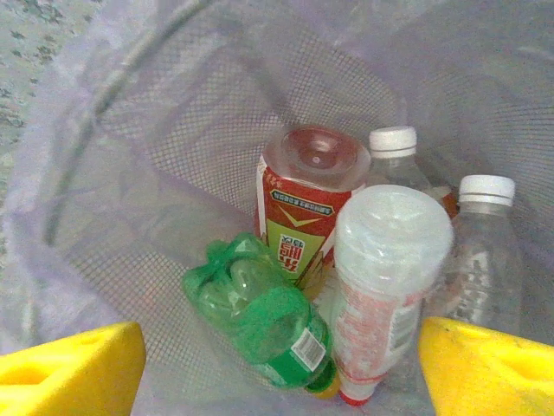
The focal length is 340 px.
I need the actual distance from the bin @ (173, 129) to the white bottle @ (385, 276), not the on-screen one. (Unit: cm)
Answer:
roughly 12.2 cm
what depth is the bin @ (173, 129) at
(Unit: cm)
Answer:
Somewhere near 15.7 cm.
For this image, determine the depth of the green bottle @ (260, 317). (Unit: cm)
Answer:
Its depth is about 18.9 cm.
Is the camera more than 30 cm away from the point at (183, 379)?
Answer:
No.
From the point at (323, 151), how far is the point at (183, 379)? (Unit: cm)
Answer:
~15.9 cm
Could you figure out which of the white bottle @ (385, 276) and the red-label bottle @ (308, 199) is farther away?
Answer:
The red-label bottle is deeper.
